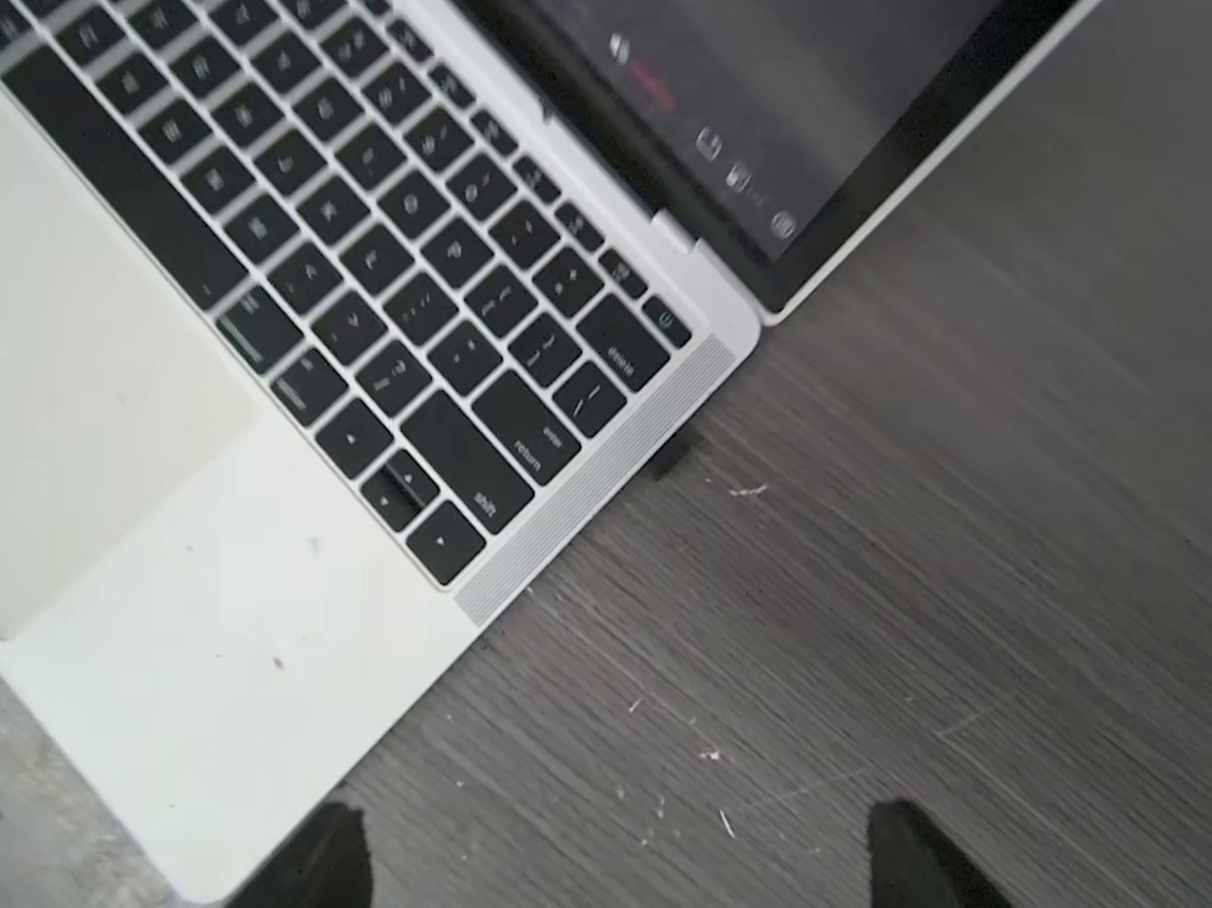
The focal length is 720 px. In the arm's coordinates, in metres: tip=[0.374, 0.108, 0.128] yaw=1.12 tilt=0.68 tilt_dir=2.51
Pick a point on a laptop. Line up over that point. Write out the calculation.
Laptop: at (254, 154)
Going straight down, the gripper lands at: (576, 696)
Error right in the image ~ -0.100 m
Error up in the image ~ 0.146 m
Image right, in the arm's axes = (cos(yaw), sin(yaw)) = (cos(1.12), sin(1.12)) = (0.436, 0.900)
Image up, in the arm's axes = (-sin(yaw), cos(yaw)) = (-0.900, 0.436)
Move = error right * image right + error up * image up = -0.100 * (0.436, 0.900) + 0.146 * (-0.900, 0.436) = (-0.175, -0.026) m
Target = tip + move = (0.374, 0.108) + (-0.175, -0.026) = (0.199, 0.082) m
Length of the move = sqrt((-0.175)**2 + (-0.026)**2) = 0.177 m
Lined up to begin with (within 0.02 m)? 0.177 >= 0.02, so no
